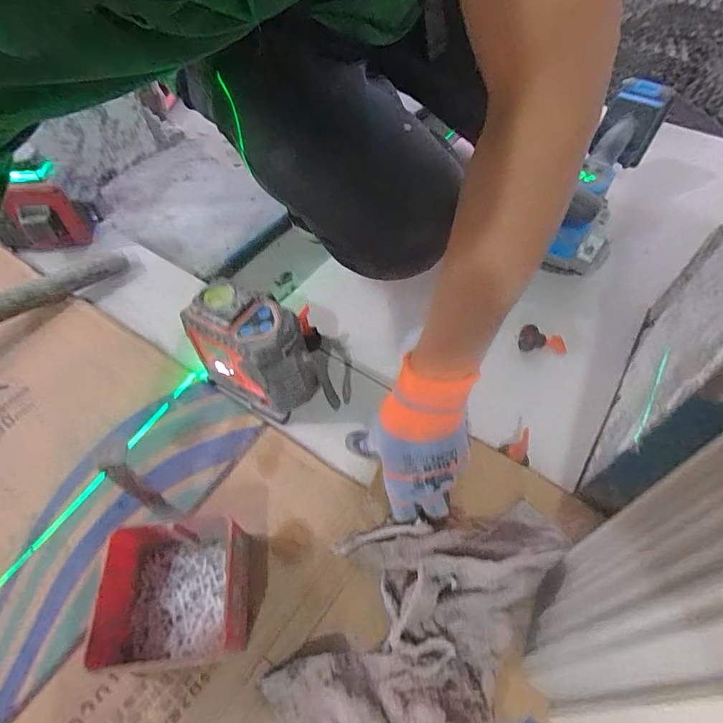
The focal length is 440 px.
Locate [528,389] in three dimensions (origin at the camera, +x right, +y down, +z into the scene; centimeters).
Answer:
(18.7, 3.2, 49.2)

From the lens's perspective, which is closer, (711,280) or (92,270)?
(711,280)

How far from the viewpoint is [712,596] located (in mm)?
179

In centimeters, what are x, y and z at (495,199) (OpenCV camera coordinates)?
(8.4, -10.2, 27.5)

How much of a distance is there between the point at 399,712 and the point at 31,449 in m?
0.409

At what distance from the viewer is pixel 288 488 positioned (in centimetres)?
41.6

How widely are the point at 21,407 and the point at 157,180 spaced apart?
465mm

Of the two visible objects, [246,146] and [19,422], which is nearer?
[246,146]

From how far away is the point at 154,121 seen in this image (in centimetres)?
77.0

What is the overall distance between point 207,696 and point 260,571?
91 mm

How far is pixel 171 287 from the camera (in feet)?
1.884

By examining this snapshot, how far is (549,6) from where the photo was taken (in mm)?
215

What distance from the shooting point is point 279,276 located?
0.642 metres

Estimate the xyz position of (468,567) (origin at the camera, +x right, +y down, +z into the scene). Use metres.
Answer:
(0.079, 0.153, 0.324)

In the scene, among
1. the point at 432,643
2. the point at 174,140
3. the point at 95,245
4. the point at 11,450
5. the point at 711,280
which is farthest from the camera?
the point at 174,140

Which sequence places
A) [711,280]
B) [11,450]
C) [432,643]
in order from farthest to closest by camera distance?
1. [11,450]
2. [711,280]
3. [432,643]

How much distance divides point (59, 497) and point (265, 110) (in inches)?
15.70

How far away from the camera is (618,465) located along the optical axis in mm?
380

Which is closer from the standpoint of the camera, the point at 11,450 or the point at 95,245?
the point at 11,450

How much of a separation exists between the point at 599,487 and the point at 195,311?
40.7 cm

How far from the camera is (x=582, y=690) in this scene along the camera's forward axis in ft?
0.903

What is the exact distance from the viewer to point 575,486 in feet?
1.414

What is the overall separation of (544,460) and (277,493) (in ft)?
0.868
